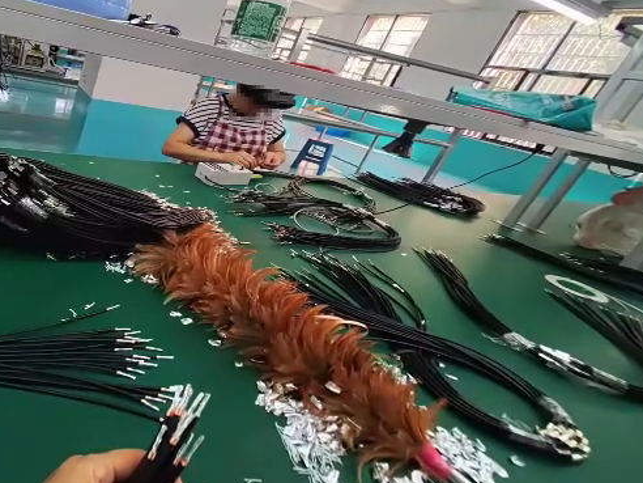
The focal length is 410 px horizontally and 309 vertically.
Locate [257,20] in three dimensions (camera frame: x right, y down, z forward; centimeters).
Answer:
(-6.4, -34.0, 42.4)

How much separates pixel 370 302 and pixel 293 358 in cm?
29.8

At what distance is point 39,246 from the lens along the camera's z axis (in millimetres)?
582

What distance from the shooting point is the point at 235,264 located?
61.6 centimetres

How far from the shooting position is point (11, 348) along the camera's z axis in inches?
16.04

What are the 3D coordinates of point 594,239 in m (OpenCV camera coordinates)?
(0.951, -0.054, 1.939)

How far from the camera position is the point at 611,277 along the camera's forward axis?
1.553 metres

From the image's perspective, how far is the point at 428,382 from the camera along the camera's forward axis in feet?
2.221

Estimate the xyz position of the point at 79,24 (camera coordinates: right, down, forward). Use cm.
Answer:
(-21.5, -26.2, 28.9)

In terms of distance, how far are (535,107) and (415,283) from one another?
59.9 cm

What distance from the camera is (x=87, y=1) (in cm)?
32.1

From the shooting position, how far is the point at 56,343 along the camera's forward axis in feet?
1.438

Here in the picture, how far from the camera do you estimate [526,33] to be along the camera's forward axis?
714.3cm

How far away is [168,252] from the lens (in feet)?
2.106
